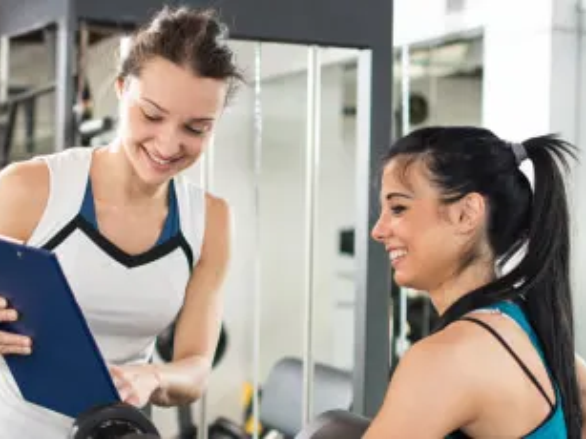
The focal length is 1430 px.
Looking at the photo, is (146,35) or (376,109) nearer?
(146,35)

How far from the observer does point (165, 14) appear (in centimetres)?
193

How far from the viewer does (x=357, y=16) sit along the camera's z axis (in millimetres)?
3270

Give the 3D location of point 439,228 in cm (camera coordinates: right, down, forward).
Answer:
(17, 1, 166)

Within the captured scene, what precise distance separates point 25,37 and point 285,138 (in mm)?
3271

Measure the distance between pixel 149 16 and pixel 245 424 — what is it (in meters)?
3.66

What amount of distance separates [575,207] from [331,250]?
2236mm

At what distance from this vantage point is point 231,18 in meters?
3.07

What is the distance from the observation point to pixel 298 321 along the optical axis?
6.88 m

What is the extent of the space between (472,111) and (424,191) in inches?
144

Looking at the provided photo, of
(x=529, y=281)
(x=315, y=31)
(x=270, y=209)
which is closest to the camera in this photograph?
(x=529, y=281)

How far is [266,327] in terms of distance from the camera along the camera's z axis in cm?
681

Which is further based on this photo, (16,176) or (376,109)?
(376,109)

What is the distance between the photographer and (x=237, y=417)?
22.5 ft

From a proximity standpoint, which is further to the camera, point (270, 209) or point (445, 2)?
point (270, 209)

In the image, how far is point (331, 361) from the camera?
668 cm

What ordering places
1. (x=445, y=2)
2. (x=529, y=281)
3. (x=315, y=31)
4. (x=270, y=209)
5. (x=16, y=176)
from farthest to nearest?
(x=270, y=209) → (x=445, y=2) → (x=315, y=31) → (x=16, y=176) → (x=529, y=281)

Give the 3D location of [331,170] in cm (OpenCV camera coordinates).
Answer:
(18, -23, 667)

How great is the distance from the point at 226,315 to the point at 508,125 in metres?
2.35

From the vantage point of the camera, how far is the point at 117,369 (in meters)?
1.92

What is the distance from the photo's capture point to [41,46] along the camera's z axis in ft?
26.4

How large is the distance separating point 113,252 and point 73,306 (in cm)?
30

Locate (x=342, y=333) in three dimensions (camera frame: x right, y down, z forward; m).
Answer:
(0.23, 0.53, 6.71)
